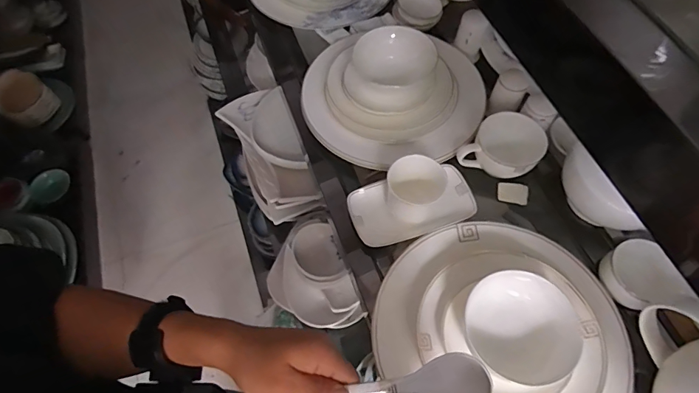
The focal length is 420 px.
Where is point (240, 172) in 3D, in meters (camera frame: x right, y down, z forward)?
(-0.410, -0.086, 1.573)

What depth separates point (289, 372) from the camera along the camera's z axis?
0.31 metres

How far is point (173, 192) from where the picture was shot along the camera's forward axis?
6.094 ft

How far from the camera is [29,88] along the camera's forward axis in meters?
1.62

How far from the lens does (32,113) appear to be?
1626mm

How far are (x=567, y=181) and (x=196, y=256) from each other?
1.33 metres

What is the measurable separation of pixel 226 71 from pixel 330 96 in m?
1.19

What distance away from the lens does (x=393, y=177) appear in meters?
0.52

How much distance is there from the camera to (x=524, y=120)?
0.55m

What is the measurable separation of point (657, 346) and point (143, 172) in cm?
186.6

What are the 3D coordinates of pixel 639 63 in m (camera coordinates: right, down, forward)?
(0.187, -0.085, 0.283)

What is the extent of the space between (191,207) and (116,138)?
1.470 feet

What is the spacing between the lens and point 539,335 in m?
0.43

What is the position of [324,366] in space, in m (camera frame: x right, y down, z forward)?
(-0.020, 0.136, 0.325)

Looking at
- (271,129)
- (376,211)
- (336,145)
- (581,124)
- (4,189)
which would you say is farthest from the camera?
(581,124)

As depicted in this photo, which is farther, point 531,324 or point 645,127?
point 645,127

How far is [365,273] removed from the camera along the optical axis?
755 mm

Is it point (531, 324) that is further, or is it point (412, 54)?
point (412, 54)

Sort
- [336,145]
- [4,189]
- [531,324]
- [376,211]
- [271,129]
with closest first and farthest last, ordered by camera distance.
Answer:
[531,324] < [376,211] < [336,145] < [271,129] < [4,189]

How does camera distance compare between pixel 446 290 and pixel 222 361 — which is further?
pixel 446 290

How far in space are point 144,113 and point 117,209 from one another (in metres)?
0.44

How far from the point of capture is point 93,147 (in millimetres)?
1810

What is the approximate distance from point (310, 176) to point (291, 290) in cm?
23.1
